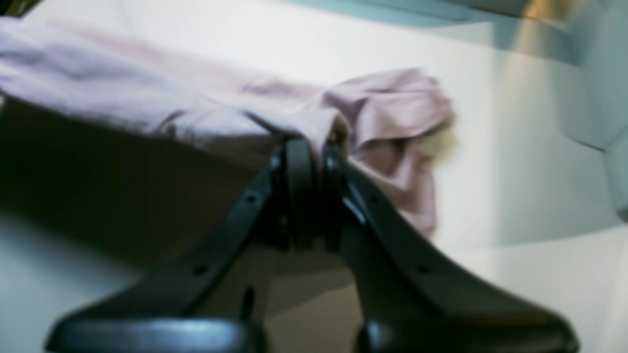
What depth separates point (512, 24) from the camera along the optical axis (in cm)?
52.3

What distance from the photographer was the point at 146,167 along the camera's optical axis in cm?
26.6

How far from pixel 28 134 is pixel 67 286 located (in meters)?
0.174

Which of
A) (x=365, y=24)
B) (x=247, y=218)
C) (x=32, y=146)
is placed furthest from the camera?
(x=365, y=24)

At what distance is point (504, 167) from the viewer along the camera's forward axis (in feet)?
1.095

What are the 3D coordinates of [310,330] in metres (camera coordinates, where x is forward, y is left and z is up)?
(0.223, 0.003, -0.128)

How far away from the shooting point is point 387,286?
0.211 feet

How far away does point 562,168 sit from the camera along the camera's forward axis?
338mm

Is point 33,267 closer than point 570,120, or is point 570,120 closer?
point 33,267

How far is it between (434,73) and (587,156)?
233mm

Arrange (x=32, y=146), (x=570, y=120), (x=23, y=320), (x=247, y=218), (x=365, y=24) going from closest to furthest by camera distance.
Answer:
(x=247, y=218), (x=23, y=320), (x=32, y=146), (x=570, y=120), (x=365, y=24)

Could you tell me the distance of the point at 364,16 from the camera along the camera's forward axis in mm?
520

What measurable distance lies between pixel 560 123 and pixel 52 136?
638 millimetres

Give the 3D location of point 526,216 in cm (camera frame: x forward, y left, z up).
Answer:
(29.6, -23.5, -4.4)

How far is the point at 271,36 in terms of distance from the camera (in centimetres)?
46.3

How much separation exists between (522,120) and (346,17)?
1.159 ft

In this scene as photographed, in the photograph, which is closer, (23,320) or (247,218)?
(247,218)

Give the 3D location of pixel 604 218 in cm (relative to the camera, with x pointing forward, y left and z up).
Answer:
(30.1, -33.0, -4.7)

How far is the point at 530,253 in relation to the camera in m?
0.273

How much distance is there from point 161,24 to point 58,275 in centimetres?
42.2

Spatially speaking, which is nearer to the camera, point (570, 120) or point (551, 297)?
point (551, 297)

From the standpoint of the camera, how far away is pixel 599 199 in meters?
0.315

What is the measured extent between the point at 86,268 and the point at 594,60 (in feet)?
2.329
